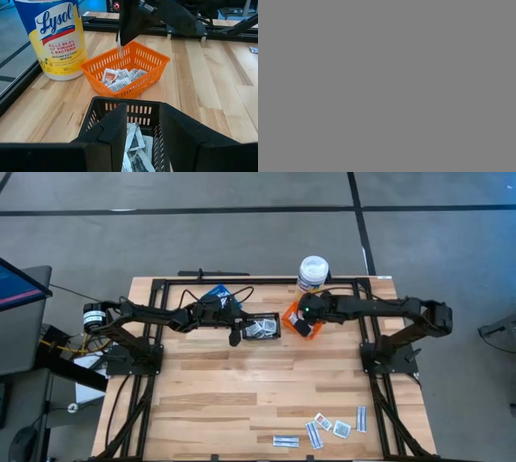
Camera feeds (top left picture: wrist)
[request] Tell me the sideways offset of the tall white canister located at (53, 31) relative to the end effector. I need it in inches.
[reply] 5.9 in left.
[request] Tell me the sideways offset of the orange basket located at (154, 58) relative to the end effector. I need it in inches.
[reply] 1.8 in right.
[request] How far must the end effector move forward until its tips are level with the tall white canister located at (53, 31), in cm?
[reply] 21.6 cm.
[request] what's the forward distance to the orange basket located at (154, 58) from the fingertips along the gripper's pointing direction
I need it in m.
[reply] 0.266 m.
